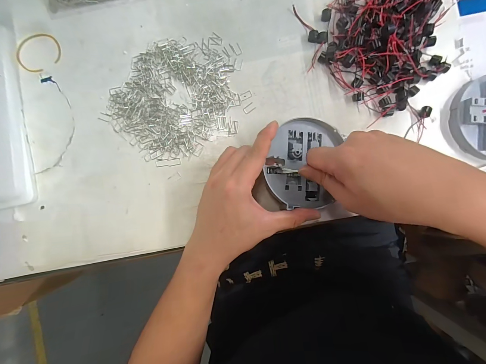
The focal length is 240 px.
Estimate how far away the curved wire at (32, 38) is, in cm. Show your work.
Endpoints: (15, 53), (61, 53)
Physical size ~ 5.9 cm
Size in pixels = 61 - 15 = 46 px
Distance from the camera = focal length * physical size / size in pixels = 240 * 5.9 / 46 = 30.8 cm
